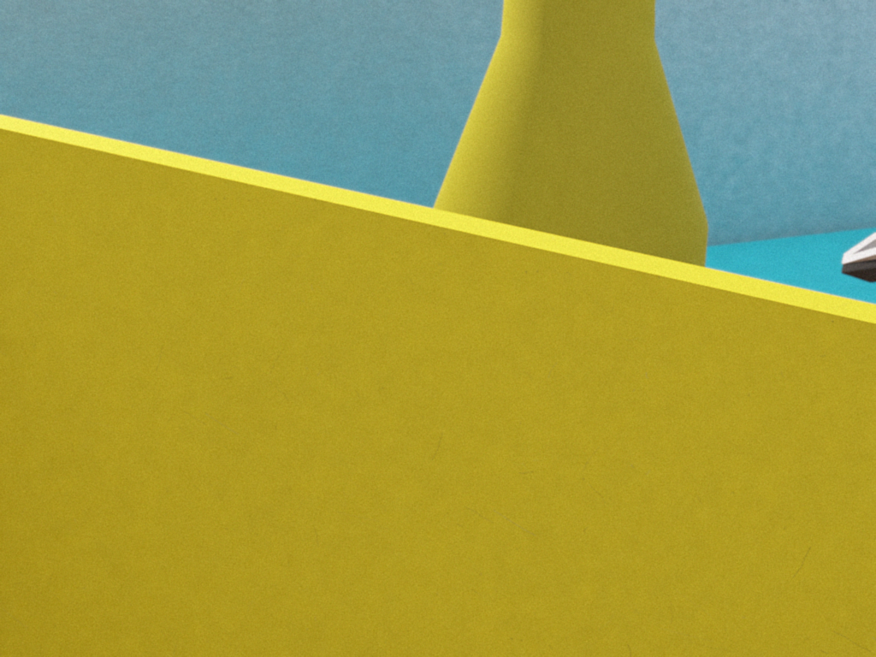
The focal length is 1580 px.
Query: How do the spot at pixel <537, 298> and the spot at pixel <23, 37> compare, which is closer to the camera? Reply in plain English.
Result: The spot at pixel <537, 298> is closer to the camera.
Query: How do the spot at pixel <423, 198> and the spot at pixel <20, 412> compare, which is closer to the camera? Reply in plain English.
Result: The spot at pixel <20, 412> is closer to the camera.
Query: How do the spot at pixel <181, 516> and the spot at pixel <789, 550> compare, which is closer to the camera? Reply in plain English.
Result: The spot at pixel <789, 550> is closer to the camera.
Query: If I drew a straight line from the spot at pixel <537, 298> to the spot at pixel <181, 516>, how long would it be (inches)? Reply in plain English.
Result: Straight line: 3.5 inches.
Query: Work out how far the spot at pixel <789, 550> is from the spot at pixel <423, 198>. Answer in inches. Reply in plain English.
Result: It comes to 100.2 inches.
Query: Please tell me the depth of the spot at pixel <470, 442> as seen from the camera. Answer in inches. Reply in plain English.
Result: It's about 9.1 inches away.
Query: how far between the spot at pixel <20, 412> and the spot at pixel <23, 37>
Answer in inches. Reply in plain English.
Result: 87.2 inches
